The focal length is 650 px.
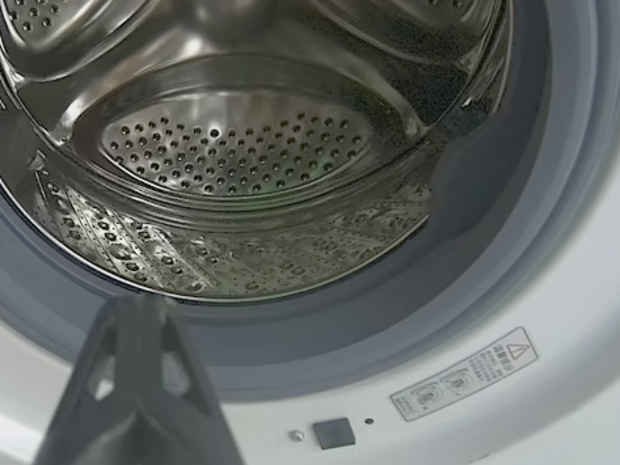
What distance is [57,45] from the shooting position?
25.38 inches

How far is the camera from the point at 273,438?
409 mm

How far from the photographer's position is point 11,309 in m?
0.34

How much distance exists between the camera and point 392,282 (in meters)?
0.40

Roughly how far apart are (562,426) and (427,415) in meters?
0.07

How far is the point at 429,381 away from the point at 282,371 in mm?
84

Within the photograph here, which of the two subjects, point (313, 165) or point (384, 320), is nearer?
point (384, 320)

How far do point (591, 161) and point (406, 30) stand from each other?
37.7cm

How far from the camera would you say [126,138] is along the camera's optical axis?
701 millimetres

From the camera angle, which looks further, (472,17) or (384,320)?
(472,17)

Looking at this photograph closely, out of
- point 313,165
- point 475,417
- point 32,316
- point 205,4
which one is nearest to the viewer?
point 32,316

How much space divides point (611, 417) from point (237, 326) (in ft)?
0.69

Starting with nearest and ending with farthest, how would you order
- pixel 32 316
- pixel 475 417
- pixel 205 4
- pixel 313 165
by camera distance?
pixel 32 316 < pixel 475 417 < pixel 205 4 < pixel 313 165

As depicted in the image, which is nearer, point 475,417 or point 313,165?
point 475,417

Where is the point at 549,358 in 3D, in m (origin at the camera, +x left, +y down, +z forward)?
(-0.127, 0.070, 0.387)

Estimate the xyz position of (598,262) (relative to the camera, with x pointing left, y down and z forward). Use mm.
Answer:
(-138, 16, 357)

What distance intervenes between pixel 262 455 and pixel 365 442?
2.53 inches

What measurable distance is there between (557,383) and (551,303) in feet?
0.17

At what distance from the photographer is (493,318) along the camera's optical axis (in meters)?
0.37

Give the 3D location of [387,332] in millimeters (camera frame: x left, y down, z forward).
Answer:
(-41, 56, 373)

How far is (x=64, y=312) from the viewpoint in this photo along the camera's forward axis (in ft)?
1.18

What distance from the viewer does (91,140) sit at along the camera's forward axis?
2.286 ft

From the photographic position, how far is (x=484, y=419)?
1.322 feet
